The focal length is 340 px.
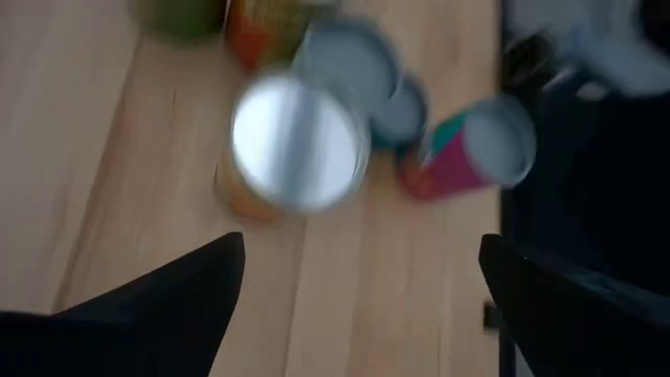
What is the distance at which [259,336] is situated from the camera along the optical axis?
0.748 feet

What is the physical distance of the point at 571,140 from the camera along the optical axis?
1.292ft

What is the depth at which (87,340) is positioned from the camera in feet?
0.142

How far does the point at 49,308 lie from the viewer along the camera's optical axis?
0.185 metres

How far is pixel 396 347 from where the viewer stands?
27.1 cm

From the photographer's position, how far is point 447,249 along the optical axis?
1.016 feet

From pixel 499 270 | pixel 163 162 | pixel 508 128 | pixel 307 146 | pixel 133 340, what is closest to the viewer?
pixel 133 340

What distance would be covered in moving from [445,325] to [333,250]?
12.5 centimetres

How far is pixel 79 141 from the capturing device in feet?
0.671

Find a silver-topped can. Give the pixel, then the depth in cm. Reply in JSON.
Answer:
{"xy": [298, 141], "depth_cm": 16.0}

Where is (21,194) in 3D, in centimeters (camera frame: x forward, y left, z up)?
(18.9, 17.8, -0.1)

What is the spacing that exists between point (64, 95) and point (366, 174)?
0.700ft

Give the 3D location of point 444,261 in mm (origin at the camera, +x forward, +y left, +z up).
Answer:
(306, -97, -63)

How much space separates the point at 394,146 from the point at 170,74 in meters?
0.177

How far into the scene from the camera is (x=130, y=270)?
0.204 metres

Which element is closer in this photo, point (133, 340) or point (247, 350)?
point (133, 340)

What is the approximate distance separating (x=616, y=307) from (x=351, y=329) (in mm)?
214

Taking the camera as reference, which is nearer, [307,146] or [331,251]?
[307,146]
